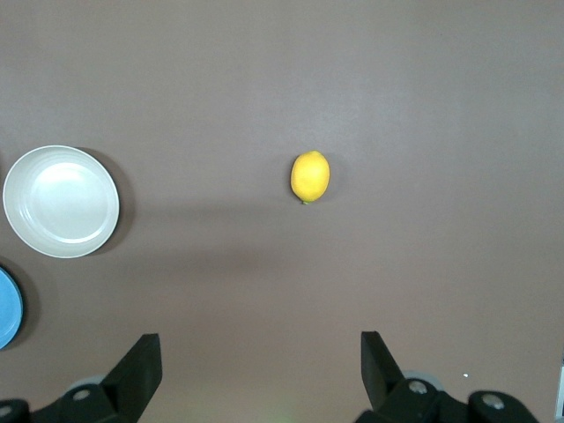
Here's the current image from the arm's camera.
To move the pale plate near (x=62, y=200) toward the middle of the image, do I slide it left or right?

right

Does moving the pale plate near (x=62, y=200) to the image centre require decreasing its x-coordinate?

no

